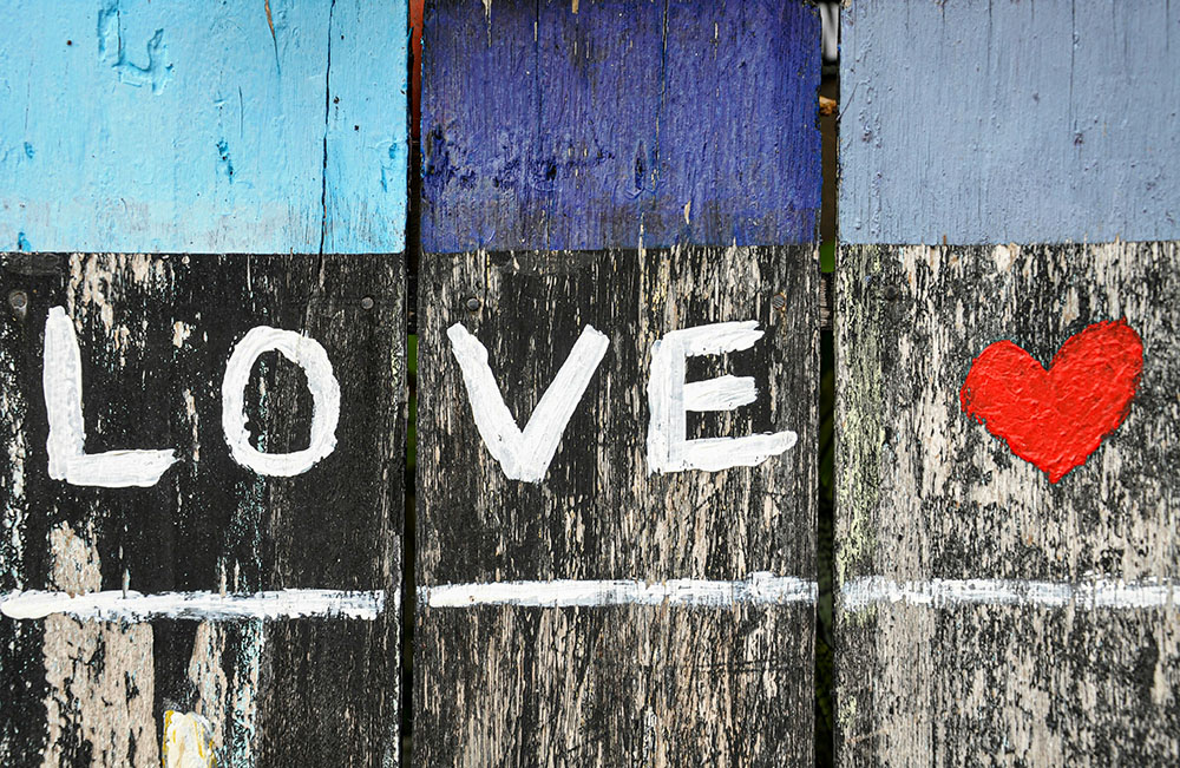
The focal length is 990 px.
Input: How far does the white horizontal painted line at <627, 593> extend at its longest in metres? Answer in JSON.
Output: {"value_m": 0.141}
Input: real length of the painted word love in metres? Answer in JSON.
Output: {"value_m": 0.251}
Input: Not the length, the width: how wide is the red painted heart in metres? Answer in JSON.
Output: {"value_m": 0.063}
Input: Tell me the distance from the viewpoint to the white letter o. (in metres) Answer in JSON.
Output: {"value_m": 0.348}
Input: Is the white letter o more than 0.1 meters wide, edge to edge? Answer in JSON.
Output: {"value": false}
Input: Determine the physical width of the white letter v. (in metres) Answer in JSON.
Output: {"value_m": 0.057}
